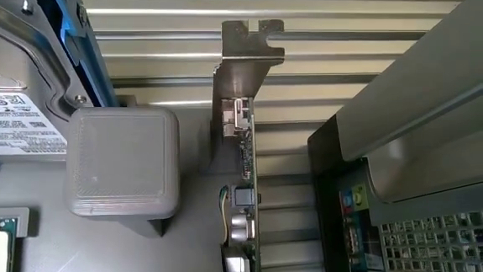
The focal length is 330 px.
Turn the photo upside down with a half-turn. Is the silver end bracket then to the left or right of the grey square block at <123, 162>? Left
In a left-right flipped copy of this picture, which side would the silver end bracket be on relative to the grey square block at <123, 162>, right or left? Left
Does a band rising from the image's bottom edge touch the silver end bracket before it touches the grey square block at <123, 162>? No
